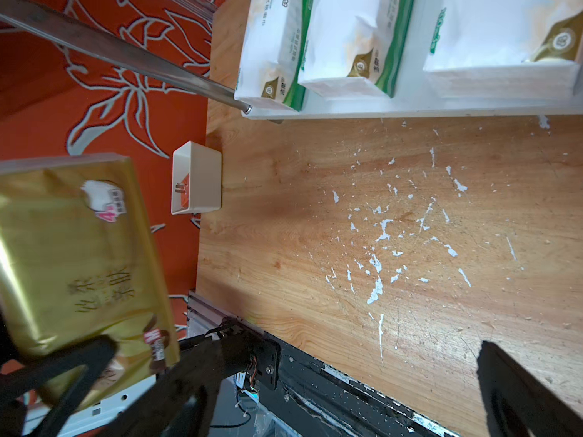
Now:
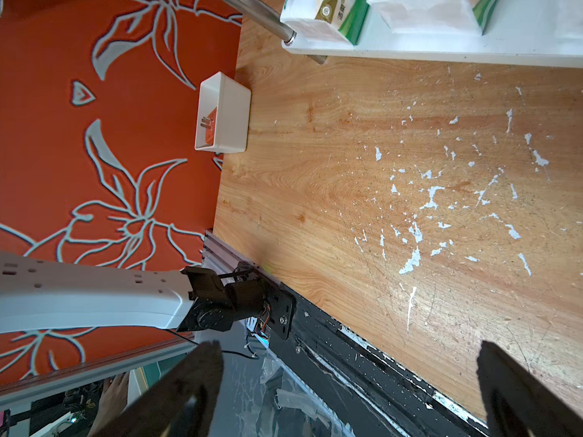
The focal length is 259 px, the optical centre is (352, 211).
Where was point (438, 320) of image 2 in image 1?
[405, 342]
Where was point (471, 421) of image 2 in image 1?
[448, 435]
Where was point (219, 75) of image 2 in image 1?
[189, 143]
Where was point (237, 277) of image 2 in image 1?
[222, 333]
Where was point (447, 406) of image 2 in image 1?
[425, 425]
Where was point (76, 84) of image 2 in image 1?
hidden
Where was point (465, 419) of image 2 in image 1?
[442, 435]
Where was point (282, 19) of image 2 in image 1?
[236, 98]
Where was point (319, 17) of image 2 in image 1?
[264, 95]
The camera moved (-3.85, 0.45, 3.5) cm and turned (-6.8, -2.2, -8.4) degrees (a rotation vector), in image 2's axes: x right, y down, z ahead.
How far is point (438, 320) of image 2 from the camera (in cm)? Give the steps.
Same point in image 1: (405, 342)
Lens distortion: small, but non-square pixels can throw off triangulation
Depth ≈ 28.2 cm
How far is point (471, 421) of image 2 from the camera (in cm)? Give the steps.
Same point in image 1: (448, 435)
Lens distortion: small, but non-square pixels can throw off triangulation
Depth ≈ 25.6 cm
